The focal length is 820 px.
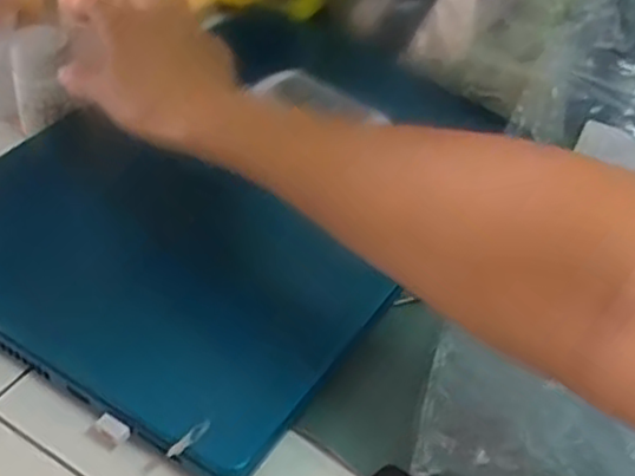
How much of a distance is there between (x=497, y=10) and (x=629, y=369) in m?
0.322

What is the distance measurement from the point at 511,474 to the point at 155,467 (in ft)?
0.517

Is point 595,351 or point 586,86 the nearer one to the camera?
point 595,351

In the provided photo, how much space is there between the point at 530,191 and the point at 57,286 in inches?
9.67

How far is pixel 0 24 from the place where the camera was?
20.14 inches

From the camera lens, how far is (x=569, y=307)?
27.9 cm

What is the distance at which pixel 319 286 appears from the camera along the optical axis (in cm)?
43.4

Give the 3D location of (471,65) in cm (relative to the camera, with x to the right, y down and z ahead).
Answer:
(9.8, -11.0, 53.6)

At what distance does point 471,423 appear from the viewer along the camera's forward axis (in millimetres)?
378

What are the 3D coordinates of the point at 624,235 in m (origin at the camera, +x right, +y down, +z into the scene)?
(0.099, -0.001, 0.269)

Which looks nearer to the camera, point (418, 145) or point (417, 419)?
point (418, 145)

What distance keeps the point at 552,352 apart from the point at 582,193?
0.056 m

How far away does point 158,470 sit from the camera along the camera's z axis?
36.2 centimetres

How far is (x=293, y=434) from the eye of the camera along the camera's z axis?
1.250 feet

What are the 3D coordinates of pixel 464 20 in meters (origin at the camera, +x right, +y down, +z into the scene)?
(0.094, -0.139, 0.541)

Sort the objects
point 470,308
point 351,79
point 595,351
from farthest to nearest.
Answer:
point 351,79 > point 470,308 > point 595,351

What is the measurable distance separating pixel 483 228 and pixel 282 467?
0.492 ft

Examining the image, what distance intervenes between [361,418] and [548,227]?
14.8 centimetres

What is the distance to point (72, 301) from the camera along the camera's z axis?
409 millimetres

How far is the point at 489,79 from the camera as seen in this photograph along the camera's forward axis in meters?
0.529

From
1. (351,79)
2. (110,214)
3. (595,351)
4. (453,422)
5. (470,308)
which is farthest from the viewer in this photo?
(351,79)

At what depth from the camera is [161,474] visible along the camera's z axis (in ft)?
1.183

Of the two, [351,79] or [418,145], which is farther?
[351,79]
